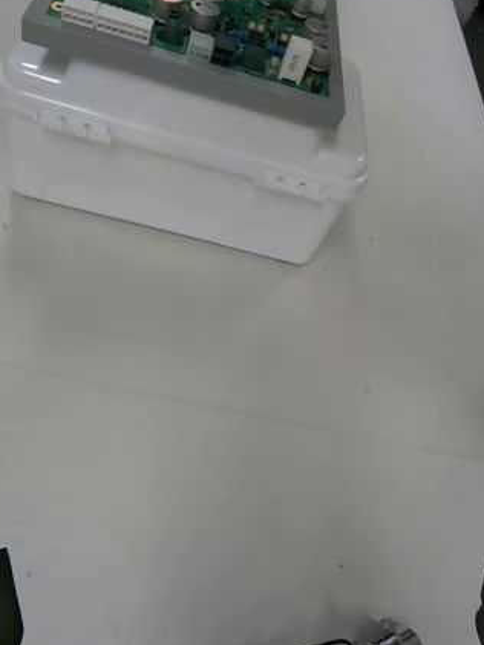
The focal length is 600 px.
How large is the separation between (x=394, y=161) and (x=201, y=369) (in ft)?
1.113

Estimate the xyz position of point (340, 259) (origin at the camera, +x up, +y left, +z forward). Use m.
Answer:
(0.054, -0.084, 0.509)

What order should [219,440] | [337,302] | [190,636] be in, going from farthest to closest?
[337,302] > [219,440] > [190,636]

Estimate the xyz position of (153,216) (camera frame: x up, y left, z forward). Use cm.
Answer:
(7.9, 6.5, 44.5)

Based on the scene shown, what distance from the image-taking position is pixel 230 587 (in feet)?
1.128

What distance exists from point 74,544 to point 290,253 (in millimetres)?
252

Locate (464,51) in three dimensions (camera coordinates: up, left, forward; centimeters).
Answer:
(38.2, -31.4, 81.3)

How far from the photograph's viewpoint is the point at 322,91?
1.195 ft

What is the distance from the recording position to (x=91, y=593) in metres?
0.324

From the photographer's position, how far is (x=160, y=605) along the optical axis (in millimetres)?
329

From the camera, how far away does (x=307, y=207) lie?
0.419m

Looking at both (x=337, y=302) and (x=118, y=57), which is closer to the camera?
(x=118, y=57)

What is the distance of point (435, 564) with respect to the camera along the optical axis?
0.384m

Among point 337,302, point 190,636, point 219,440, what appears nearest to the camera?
point 190,636

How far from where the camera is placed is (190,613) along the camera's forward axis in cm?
33.1

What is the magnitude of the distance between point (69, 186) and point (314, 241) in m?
0.182

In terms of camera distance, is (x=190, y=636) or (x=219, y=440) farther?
(x=219, y=440)

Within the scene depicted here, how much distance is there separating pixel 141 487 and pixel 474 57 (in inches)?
99.50

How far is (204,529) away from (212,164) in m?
0.227

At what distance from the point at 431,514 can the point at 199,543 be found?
0.520ft

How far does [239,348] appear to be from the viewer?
1.416ft

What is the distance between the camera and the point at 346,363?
45.1 cm

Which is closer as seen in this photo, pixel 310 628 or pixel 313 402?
pixel 310 628
